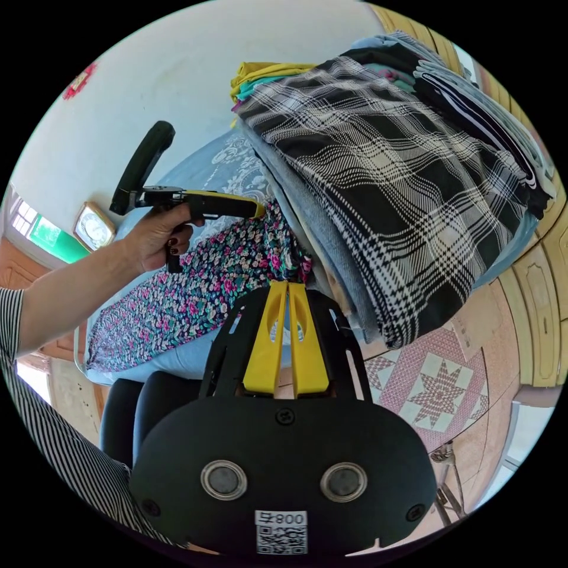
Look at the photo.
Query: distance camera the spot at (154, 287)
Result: 33 centimetres or so.
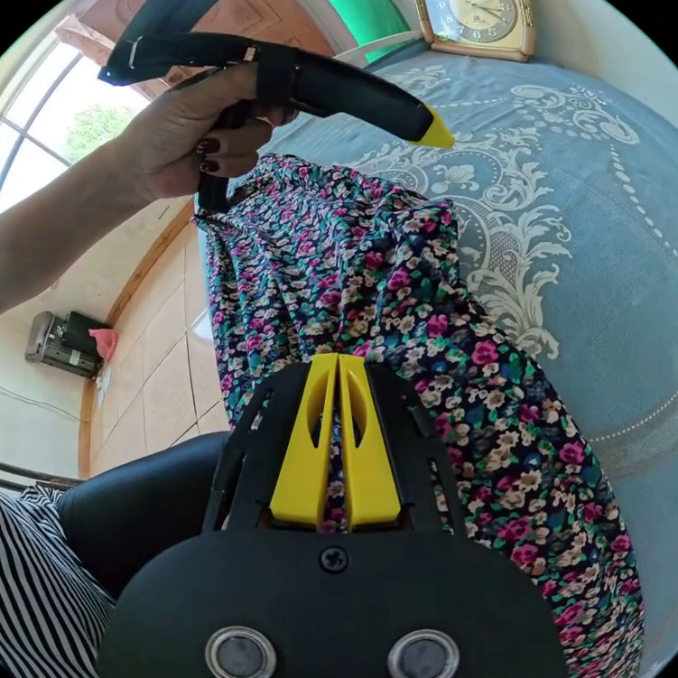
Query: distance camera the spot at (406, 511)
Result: 6 centimetres or so.
